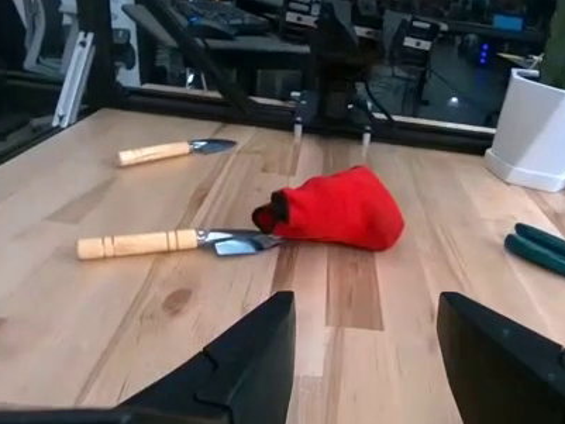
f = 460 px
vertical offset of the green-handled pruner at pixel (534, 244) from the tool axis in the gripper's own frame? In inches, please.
Go 4.7 in down.
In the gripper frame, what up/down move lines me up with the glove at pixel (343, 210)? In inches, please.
In the end effector's frame, the vertical correction needed to align with the glove at pixel (343, 210) is 2.8 in down.
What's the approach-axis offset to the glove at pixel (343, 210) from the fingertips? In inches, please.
Roughly 11.4 in ahead of the tips.
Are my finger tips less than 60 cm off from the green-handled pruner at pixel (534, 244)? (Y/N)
Y
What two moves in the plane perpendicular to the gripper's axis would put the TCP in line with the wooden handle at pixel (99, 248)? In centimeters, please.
It's 19.7 cm left and 8.7 cm down in the gripper's frame.
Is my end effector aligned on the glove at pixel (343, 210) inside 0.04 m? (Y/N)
N
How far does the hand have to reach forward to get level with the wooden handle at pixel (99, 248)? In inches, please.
It's 9.4 in.
